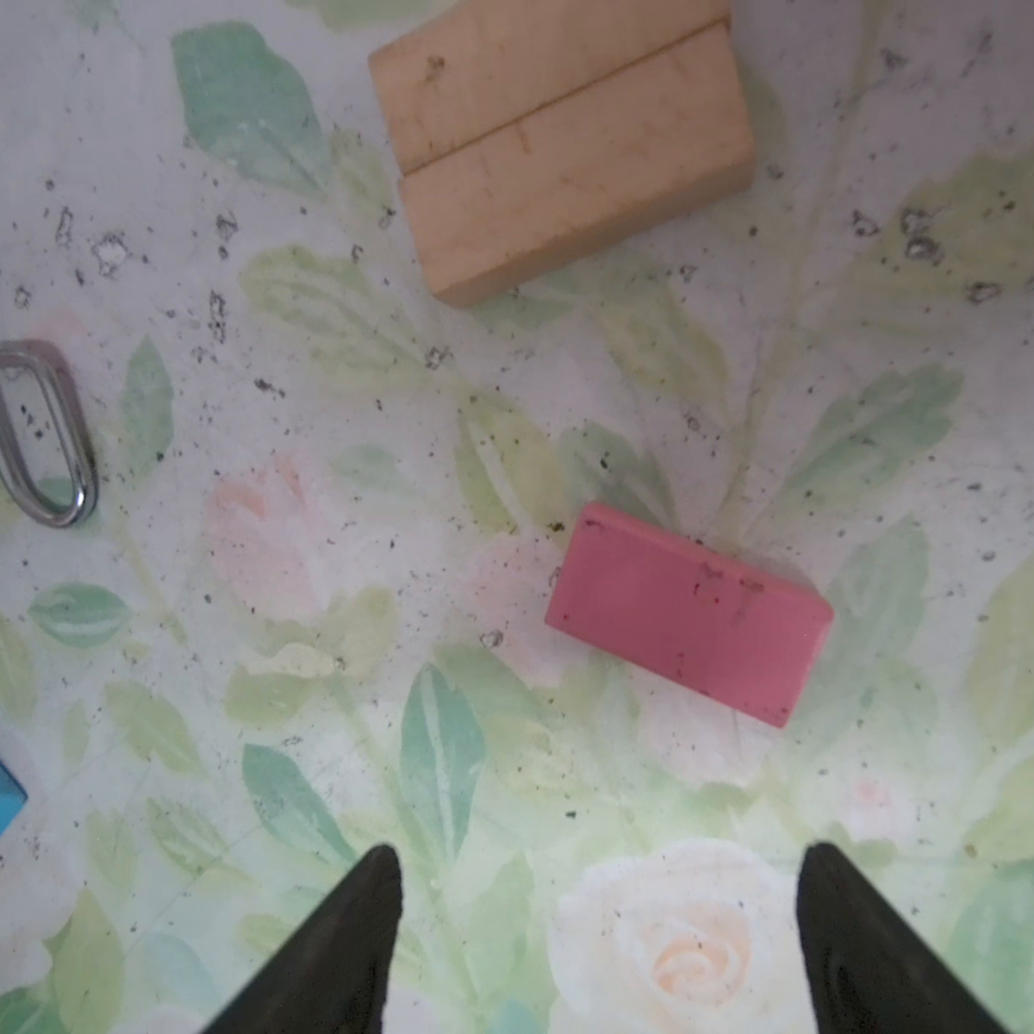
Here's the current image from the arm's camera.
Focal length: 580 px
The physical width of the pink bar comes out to 1.1 inches.
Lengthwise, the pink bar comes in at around 2.3 inches.
